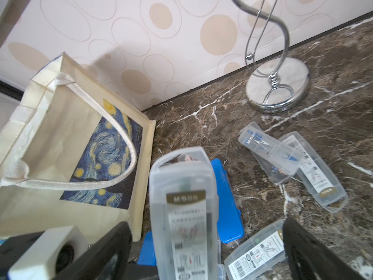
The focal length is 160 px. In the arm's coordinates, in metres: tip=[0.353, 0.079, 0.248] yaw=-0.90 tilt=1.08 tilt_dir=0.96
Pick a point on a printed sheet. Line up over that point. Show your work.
Printed sheet: at (185, 208)
Where the gripper would land: (213, 229)
Error right in the picture ≈ -0.010 m
Error up in the picture ≈ 0.009 m
Picture right, in the arm's axes = (cos(yaw), sin(yaw)) = (cos(-0.90), sin(-0.90)) = (0.622, -0.783)
Picture up, in the arm's axes = (-sin(yaw), cos(yaw)) = (0.783, 0.622)
Move = error right × picture right + error up × picture up = -0.010 × (0.622, -0.783) + 0.009 × (0.783, 0.622) = (0.001, 0.013) m
New position = tip + move = (0.353, 0.079) + (0.001, 0.013) = (0.354, 0.092) m
Distance to move = √(0.001² + 0.013²) = 0.013 m
Lined up already (within 0.02 m)? 0.013 < 0.02, so yes
